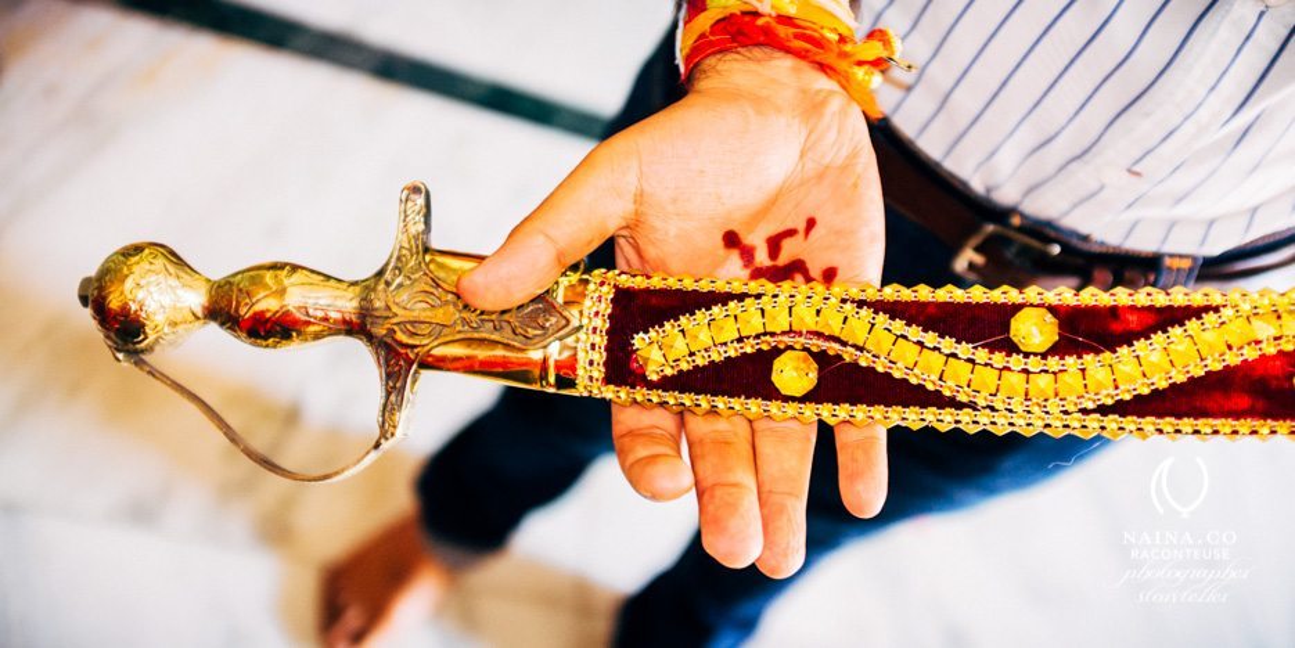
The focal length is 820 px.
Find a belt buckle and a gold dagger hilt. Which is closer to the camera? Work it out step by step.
Belt buckle: pixel (985, 234), depth ≈ 33.2 cm
Gold dagger hilt: pixel (335, 308), depth ≈ 28.8 cm
Depths: 28.8 < 33.2
Answer: gold dagger hilt
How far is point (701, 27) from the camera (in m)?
0.330
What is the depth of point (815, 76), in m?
0.340
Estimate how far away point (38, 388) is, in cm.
45.1
